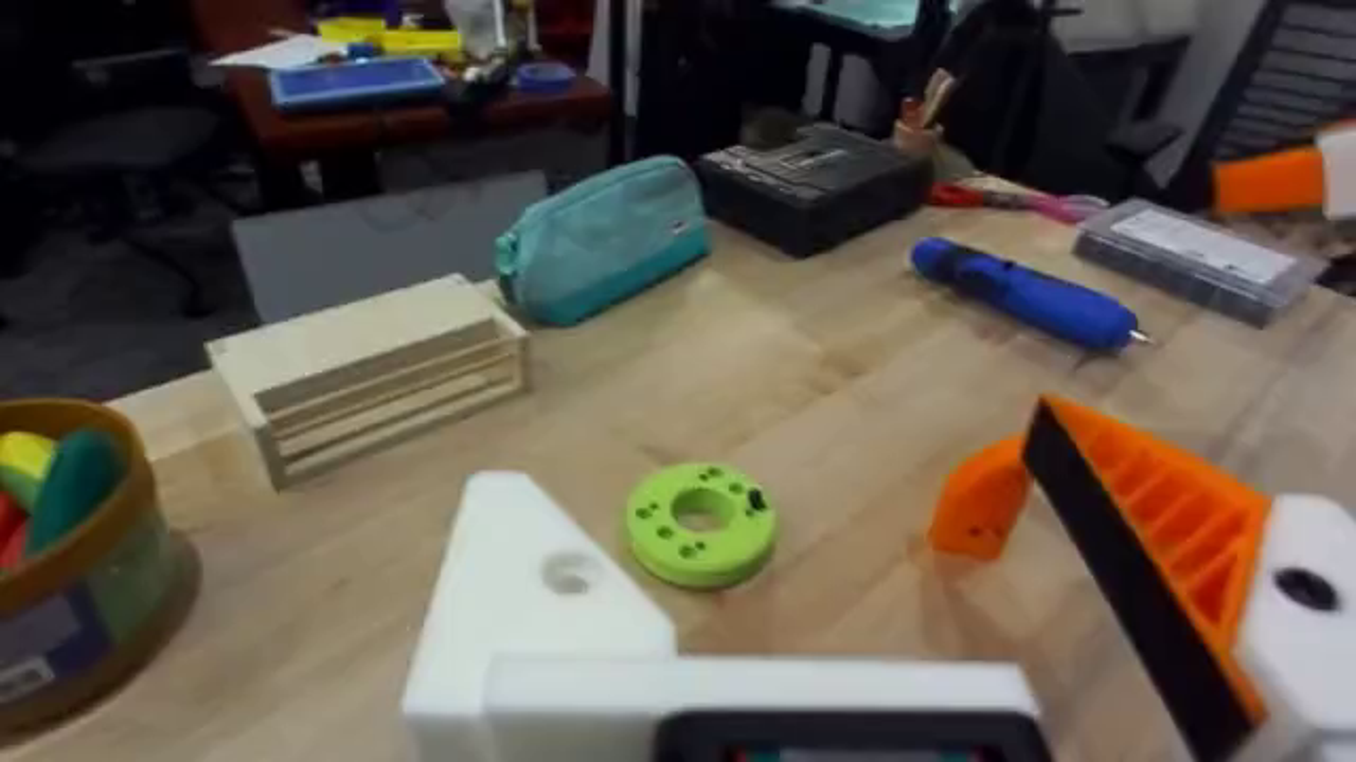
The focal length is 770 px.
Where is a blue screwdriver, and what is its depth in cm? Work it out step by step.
Location: (1075, 314)
Endpoints: (917, 245), (1143, 342)
Apparent span = √((1143 − 917)² + (342 − 245)²) = 246 px
Real span ≈ 21.1 cm
Distance = focal length × real span ÷ apparent span = 770 × 21.1 ÷ 246 = 66.0 cm
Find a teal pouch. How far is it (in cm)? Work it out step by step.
Location: (604, 236)
Endpoints: (574, 186), (628, 294)
Apparent span = √((628 − 574)² + (294 − 186)²) = 121 px
Real span ≈ 10.3 cm
Distance = focal length × real span ÷ apparent span = 770 × 10.3 ÷ 121 = 65.5 cm
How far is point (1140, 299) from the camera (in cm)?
74.0
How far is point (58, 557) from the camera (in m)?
0.31
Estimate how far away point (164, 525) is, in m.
0.38
